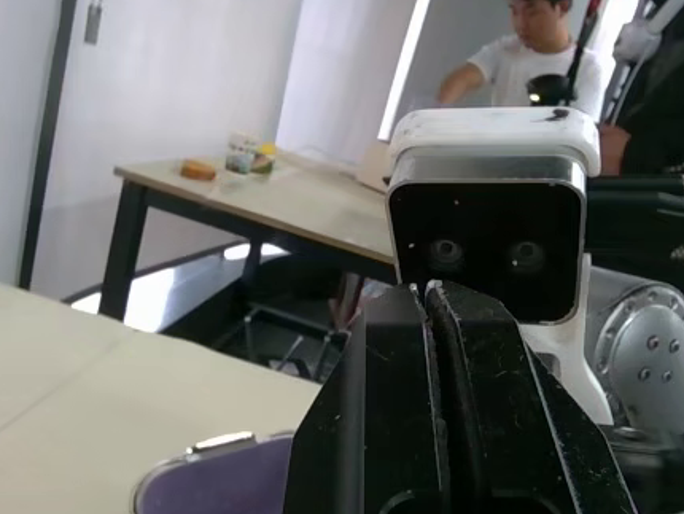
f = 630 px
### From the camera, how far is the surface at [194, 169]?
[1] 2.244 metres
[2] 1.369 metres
2

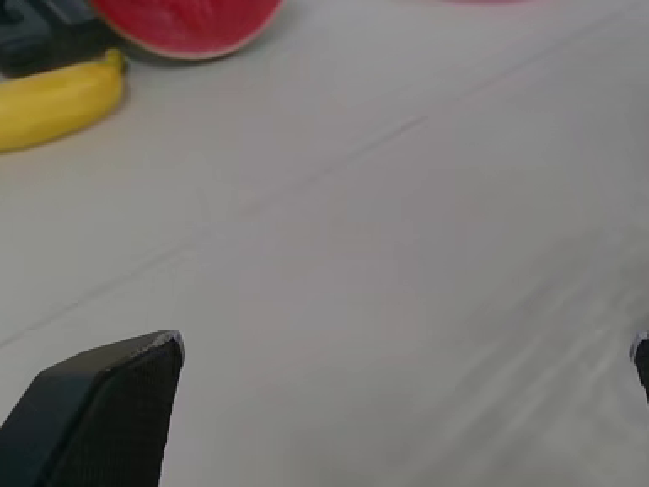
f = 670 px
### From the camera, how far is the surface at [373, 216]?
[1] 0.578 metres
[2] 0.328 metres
2

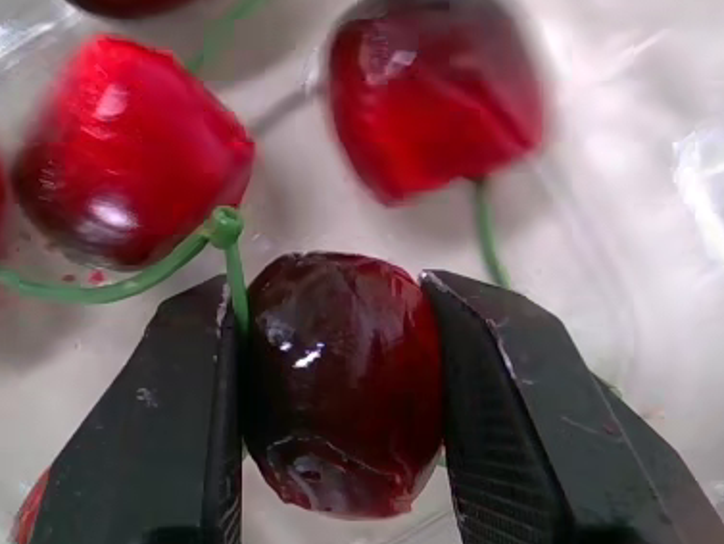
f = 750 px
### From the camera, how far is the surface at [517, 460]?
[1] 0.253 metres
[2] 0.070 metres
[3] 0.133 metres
2

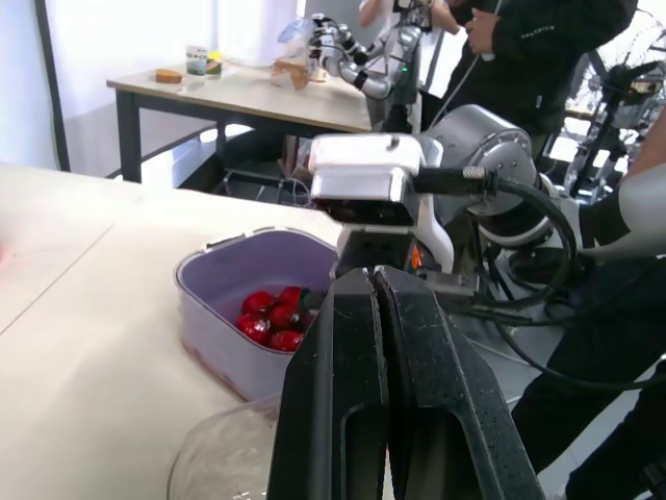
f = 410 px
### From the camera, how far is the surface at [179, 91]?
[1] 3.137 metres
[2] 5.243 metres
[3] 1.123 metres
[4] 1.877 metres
3

